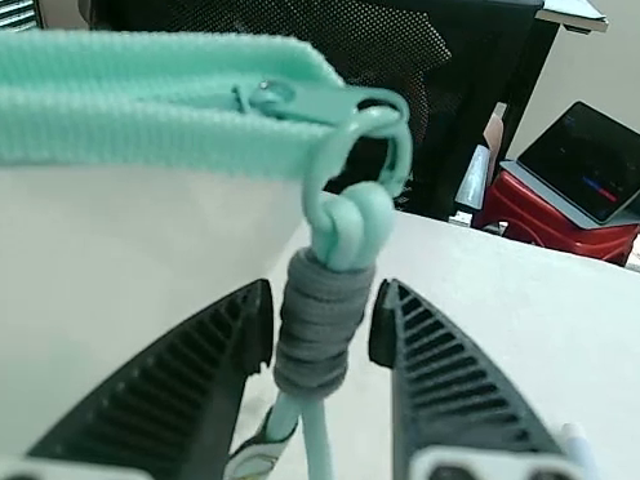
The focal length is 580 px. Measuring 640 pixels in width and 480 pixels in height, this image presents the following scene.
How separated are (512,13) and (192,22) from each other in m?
0.307

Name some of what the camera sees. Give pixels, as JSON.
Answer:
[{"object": "slider", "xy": [271, 98]}, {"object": "black mesh chair", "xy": [309, 22]}]

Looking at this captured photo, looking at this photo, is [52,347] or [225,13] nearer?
[52,347]

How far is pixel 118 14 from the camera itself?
628 millimetres

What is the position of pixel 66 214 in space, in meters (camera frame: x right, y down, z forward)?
(-0.176, -0.018, 0.403)

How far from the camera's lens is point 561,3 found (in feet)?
4.839

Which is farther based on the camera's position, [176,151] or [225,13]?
[225,13]

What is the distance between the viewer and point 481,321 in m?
0.393

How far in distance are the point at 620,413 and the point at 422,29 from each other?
0.340m

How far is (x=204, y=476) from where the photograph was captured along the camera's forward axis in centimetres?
9.7

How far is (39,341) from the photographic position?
30.9 cm

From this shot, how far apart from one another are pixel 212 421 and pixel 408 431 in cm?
3.4

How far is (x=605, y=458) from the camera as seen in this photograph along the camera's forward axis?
1.048 feet

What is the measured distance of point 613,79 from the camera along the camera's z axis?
1.951m

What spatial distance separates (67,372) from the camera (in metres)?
0.297

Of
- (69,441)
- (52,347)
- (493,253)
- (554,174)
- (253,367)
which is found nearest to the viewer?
(69,441)

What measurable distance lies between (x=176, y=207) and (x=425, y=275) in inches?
7.55

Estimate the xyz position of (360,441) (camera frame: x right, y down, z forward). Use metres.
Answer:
(0.020, 0.101, 0.297)
